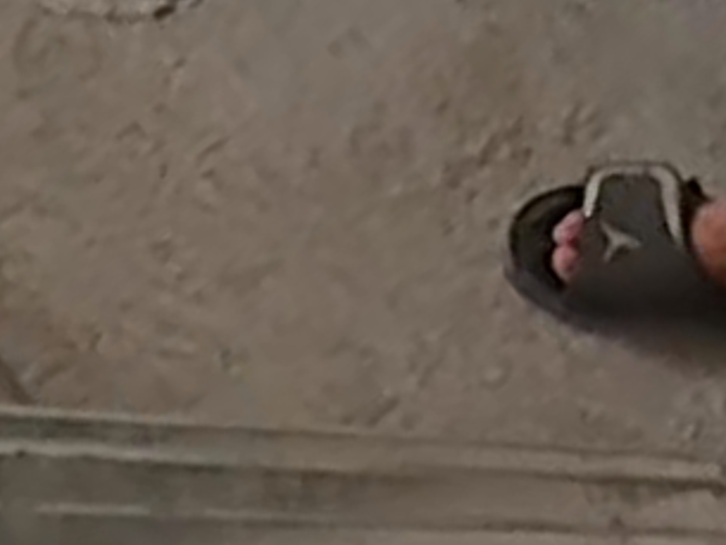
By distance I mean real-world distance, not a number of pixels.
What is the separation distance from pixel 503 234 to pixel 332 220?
142mm

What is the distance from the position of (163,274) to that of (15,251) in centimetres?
12.4

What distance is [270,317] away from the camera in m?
1.509

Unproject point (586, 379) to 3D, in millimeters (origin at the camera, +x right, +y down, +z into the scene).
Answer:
(182, 88, 1524)

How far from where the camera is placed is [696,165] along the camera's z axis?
1594 mm

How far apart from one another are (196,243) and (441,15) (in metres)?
0.292

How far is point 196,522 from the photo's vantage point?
0.316 m

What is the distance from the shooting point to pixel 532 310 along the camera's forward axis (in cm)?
151.7

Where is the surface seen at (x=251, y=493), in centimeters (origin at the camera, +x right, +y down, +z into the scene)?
(-2.0, 4.0, 32.6)

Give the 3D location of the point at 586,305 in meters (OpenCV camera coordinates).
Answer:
(0.180, 0.028, 1.511)

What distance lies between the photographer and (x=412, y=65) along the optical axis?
61.72 inches

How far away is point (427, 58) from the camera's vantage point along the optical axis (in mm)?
1568

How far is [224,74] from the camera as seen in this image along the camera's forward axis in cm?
155.1

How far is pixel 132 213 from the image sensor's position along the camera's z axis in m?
1.503

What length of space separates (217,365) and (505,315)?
0.240m

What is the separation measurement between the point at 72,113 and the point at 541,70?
0.404m

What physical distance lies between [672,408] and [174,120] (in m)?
0.478

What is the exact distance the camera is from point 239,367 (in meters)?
1.486
